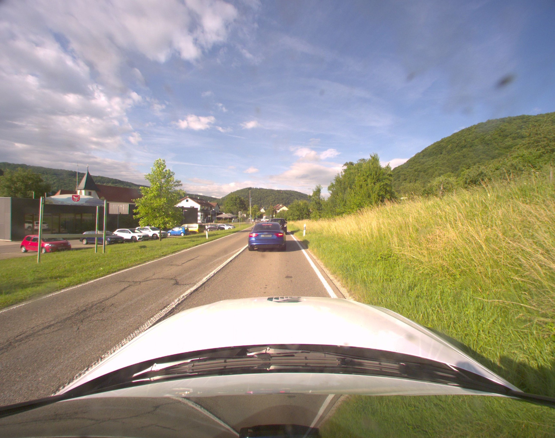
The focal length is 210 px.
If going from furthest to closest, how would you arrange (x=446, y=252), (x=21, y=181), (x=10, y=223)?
(x=21, y=181)
(x=10, y=223)
(x=446, y=252)

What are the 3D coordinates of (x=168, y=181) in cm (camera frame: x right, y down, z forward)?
(-1081, -342, 1989)

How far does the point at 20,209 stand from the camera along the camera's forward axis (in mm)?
24473

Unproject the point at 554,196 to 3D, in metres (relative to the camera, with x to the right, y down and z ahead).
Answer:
(6.82, -0.53, 5.19)

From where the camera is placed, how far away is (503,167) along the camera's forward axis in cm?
2899

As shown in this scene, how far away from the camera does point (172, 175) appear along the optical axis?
20658 mm

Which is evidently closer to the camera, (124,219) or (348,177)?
(348,177)

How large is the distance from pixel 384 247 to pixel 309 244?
4.36 meters

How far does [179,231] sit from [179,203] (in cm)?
1431

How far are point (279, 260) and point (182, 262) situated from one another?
11.4 ft

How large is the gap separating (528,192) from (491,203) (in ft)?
3.98

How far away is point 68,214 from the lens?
2959 cm

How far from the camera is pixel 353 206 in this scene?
715 inches

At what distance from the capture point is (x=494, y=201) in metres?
7.19

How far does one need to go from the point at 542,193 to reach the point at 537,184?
0.93 m

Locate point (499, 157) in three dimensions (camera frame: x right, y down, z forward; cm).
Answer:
(4425, -1210, 4209)

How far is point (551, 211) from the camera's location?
4.47 metres

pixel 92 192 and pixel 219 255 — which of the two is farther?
pixel 92 192

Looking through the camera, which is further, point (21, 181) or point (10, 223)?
point (21, 181)

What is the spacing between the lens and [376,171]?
25.0 meters

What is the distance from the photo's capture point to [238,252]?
969 centimetres

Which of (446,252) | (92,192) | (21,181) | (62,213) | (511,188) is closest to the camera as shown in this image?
(446,252)

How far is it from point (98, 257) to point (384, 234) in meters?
13.5
